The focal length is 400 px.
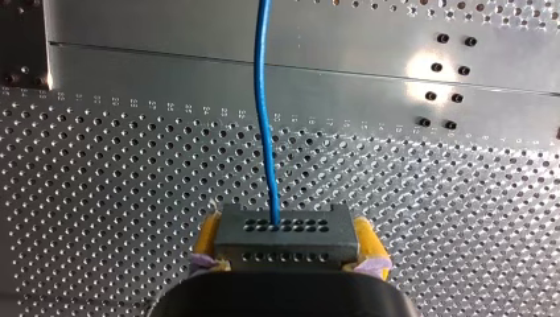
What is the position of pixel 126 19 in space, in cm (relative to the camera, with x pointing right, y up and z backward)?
(-16.3, 15.7, -41.8)

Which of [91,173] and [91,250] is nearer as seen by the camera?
[91,173]

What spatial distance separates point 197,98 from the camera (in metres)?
0.444

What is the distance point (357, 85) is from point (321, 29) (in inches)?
2.80

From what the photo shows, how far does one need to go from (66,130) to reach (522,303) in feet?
2.019

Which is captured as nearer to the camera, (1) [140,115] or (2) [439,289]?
(1) [140,115]

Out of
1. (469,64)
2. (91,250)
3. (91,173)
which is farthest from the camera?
(91,250)

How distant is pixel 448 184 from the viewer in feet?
1.574

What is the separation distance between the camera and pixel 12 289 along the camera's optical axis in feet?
1.706

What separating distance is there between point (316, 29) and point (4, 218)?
17.10 inches

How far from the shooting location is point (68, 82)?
0.437 meters

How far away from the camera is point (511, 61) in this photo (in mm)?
435

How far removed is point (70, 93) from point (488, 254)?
53.7 centimetres

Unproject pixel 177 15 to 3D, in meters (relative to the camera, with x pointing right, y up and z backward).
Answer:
(-0.109, 0.161, -0.417)

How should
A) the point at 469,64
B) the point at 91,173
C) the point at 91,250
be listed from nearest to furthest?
the point at 469,64 < the point at 91,173 < the point at 91,250

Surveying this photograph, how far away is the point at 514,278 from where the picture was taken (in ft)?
1.714

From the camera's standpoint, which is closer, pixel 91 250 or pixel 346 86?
pixel 346 86

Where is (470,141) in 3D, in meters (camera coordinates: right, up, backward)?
(0.220, 0.032, -0.464)

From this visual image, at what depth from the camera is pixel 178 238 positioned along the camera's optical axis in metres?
0.499

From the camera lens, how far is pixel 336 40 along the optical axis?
1.399 ft

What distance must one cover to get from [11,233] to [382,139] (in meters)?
0.468

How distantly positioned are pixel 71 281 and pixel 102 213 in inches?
4.34

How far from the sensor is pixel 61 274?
0.513 metres
